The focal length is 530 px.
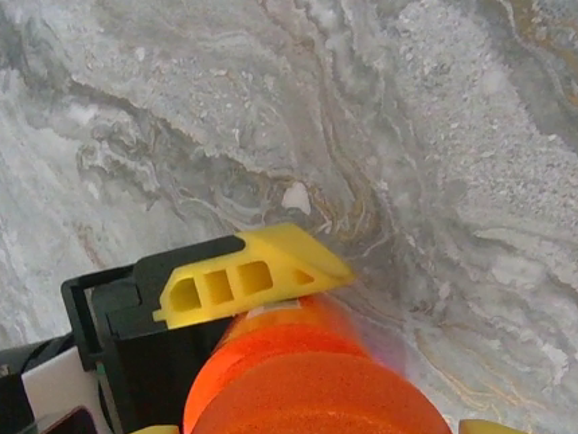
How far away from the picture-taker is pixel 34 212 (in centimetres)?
48.8

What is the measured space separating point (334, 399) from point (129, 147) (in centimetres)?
36.7

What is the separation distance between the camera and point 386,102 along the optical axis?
28.9 cm

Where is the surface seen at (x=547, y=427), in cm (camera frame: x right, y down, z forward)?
(12.3, 10.0, 23.7)

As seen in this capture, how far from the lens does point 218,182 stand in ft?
1.177

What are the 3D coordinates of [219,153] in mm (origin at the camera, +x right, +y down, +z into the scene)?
(-46, -42, 358)

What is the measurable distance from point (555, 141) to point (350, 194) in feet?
0.360

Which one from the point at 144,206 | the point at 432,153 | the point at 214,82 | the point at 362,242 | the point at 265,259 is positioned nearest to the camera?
the point at 265,259

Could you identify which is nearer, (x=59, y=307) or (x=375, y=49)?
(x=375, y=49)

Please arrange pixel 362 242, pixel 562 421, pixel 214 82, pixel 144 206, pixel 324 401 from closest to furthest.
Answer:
pixel 324 401 → pixel 562 421 → pixel 362 242 → pixel 214 82 → pixel 144 206

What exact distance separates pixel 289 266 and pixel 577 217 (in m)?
0.147

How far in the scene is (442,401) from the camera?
0.876ft

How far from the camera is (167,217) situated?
0.387 metres

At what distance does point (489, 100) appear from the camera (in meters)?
0.257

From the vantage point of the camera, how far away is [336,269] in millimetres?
173

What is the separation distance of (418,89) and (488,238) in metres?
0.086

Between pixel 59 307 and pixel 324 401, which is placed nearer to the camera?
pixel 324 401

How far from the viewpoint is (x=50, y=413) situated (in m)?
0.166

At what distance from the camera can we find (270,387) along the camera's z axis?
0.082 meters

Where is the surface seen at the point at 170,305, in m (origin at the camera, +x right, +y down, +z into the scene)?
(-0.039, 0.029, 0.174)

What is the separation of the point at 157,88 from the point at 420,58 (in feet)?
0.658

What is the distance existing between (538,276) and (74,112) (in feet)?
1.251
